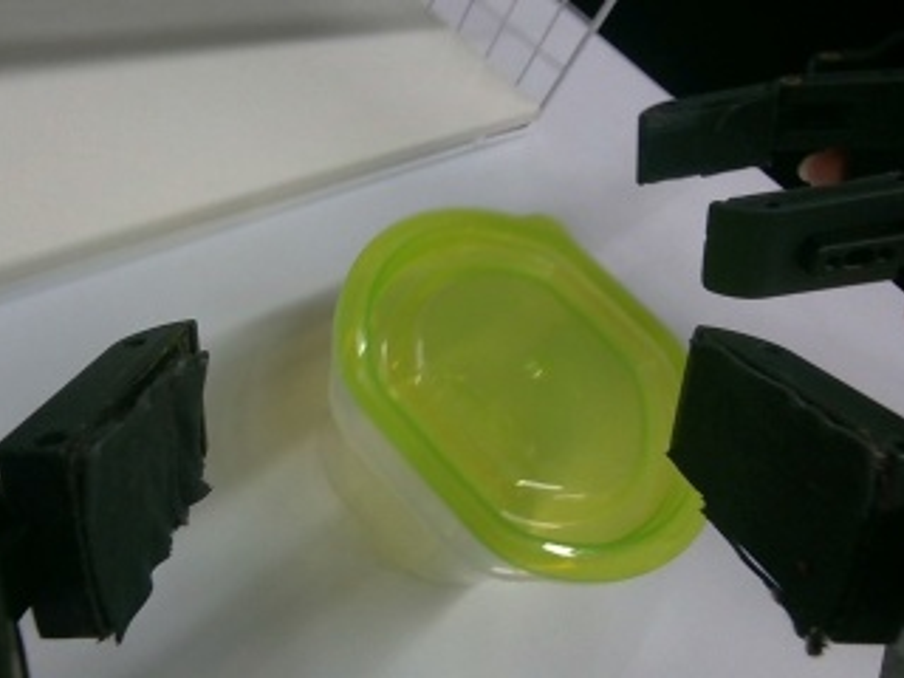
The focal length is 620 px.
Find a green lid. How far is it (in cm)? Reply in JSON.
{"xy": [509, 365], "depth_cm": 16.7}
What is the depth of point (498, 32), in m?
0.409
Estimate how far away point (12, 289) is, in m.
0.176
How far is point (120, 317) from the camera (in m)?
0.187
